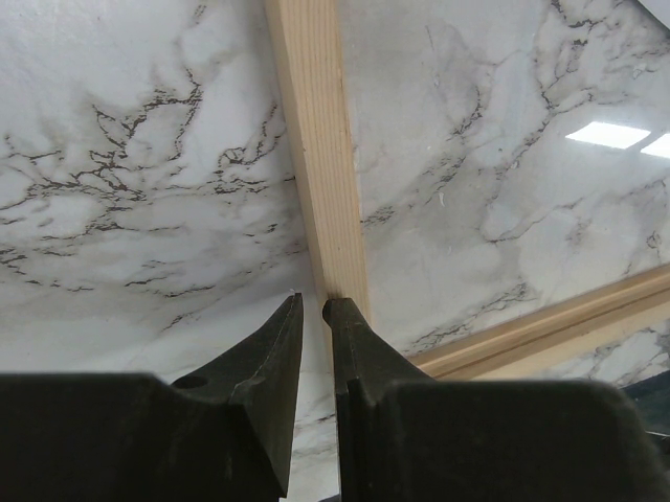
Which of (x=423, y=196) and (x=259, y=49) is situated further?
(x=423, y=196)

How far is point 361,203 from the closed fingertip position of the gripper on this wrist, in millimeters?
43

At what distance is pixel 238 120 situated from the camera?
0.131 m

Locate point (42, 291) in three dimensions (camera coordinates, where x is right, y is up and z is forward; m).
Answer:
(-0.098, -0.012, 0.134)

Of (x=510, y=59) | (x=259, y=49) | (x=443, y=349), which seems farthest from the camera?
(x=443, y=349)

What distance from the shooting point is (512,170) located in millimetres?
175

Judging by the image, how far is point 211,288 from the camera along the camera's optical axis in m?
0.154

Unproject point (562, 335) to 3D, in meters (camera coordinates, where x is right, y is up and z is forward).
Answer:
(0.124, -0.044, 0.225)

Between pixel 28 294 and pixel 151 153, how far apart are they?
0.063 m

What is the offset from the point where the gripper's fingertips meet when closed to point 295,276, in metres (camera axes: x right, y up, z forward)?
(-0.010, 0.011, 0.014)

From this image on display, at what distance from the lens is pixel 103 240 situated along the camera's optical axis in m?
0.133

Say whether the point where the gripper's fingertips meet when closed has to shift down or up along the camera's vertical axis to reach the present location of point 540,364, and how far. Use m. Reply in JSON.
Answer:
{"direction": "down", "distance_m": 0.041}

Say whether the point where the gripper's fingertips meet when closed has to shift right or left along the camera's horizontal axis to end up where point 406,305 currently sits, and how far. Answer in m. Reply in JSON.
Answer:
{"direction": "right", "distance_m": 0.038}

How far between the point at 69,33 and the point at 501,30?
13.8 centimetres

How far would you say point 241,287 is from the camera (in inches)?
6.19

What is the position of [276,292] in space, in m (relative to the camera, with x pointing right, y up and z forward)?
(-0.024, -0.014, 0.164)

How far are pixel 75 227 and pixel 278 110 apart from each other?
0.246 feet

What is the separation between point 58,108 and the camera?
0.374ft

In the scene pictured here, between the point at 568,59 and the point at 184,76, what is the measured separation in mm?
144

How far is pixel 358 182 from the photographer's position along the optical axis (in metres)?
0.154

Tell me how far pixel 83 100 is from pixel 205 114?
3.3 cm

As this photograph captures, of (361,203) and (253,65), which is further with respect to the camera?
(361,203)

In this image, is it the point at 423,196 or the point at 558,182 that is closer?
the point at 423,196

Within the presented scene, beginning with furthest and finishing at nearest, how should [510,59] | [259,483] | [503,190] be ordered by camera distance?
[503,190] → [510,59] → [259,483]

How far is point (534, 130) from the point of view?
16.9 cm

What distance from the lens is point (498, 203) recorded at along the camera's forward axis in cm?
18.0

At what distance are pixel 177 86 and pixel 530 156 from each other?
141 mm
